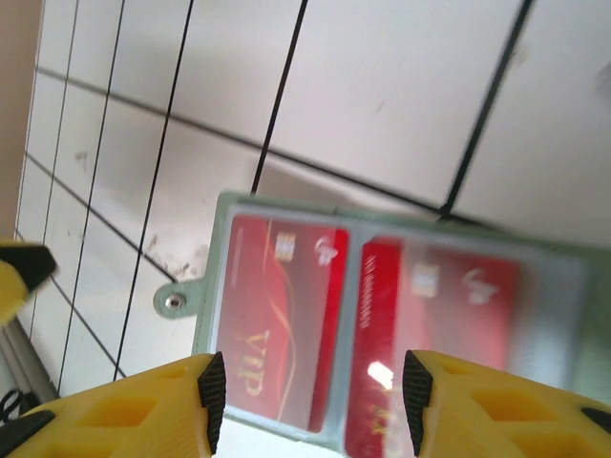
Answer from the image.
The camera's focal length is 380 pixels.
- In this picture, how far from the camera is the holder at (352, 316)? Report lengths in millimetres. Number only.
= 149
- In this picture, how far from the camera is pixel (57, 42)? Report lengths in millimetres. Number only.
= 387
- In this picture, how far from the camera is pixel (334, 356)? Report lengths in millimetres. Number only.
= 153
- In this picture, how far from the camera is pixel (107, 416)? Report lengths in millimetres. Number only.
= 67
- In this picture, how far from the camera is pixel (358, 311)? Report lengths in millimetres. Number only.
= 145
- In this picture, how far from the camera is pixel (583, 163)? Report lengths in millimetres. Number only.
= 111
